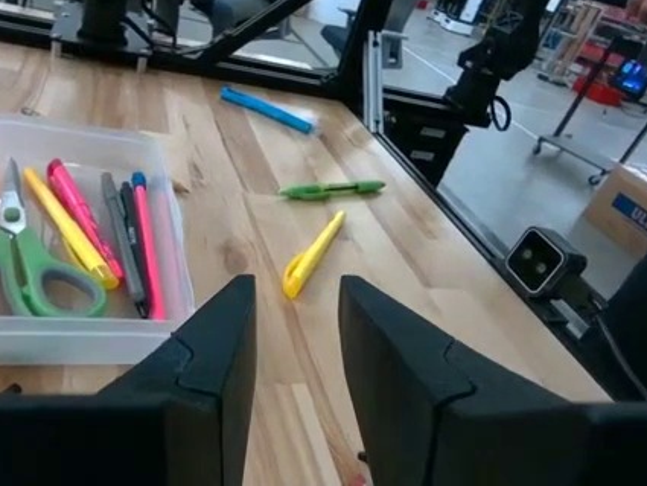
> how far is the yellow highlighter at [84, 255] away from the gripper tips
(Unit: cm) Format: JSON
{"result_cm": 22.8}
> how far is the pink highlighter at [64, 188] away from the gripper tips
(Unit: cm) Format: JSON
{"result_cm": 28.9}
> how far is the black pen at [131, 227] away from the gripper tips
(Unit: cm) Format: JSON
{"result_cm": 25.8}
